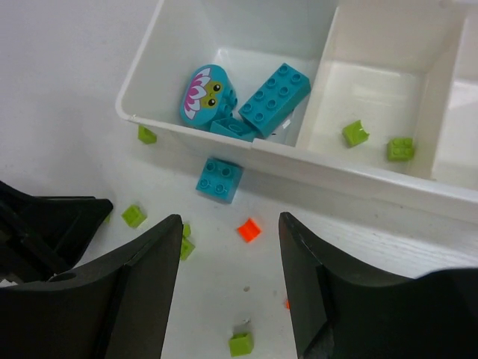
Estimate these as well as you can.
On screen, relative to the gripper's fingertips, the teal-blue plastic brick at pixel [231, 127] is higher.
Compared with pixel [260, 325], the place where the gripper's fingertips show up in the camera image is higher.
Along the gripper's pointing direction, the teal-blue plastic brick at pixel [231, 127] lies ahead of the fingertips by 133 millimetres.
